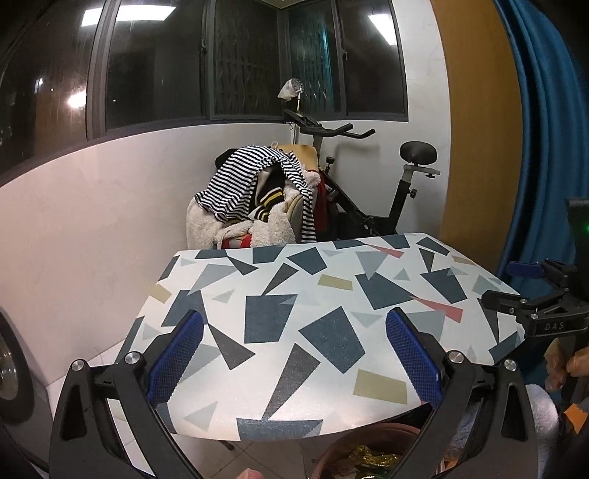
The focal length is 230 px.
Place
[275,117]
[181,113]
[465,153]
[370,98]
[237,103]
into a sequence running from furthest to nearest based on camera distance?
[275,117] → [237,103] → [370,98] → [181,113] → [465,153]

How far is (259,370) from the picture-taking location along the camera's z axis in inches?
12.86

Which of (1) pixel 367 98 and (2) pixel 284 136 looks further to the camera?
(2) pixel 284 136

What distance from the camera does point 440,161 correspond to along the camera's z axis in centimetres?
108.9

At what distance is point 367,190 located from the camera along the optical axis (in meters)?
1.477

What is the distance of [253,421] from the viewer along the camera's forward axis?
24.2 cm

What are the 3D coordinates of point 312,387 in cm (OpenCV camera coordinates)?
(3.0, 21.6, 29.4)

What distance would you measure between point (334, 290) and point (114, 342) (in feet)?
4.013

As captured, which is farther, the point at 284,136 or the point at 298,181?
the point at 284,136

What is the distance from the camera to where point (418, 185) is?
1234 mm

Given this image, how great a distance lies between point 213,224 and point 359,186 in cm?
101.7

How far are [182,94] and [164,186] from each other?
0.646 metres

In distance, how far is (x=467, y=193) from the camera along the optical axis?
2.061 ft

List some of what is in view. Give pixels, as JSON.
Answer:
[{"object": "blue curtain", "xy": [545, 129]}]

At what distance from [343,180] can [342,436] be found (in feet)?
5.091

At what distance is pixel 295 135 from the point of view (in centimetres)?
164.2

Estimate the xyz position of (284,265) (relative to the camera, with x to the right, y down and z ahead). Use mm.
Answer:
(-23, 57, 637)

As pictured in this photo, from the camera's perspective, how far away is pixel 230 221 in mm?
1039
